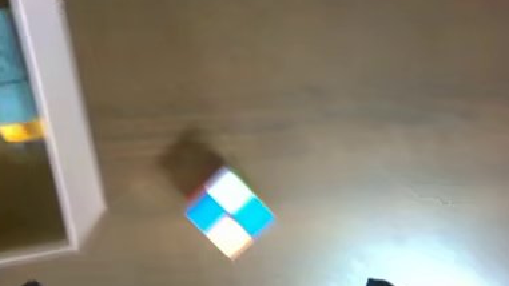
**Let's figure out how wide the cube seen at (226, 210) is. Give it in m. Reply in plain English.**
The real width of the cube seen at (226, 210) is roughly 0.059 m.

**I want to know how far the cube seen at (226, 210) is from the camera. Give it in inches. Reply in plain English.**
The range from the camera to the cube seen at (226, 210) is 13.3 in.

